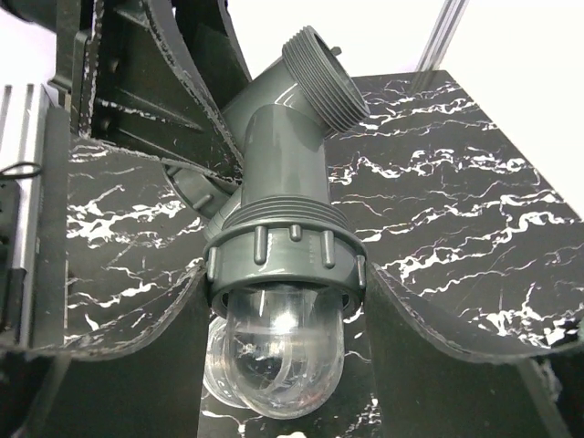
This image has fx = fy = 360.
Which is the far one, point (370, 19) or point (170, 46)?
Point (370, 19).
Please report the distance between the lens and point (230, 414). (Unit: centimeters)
33.1 centimetres.
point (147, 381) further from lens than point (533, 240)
No.
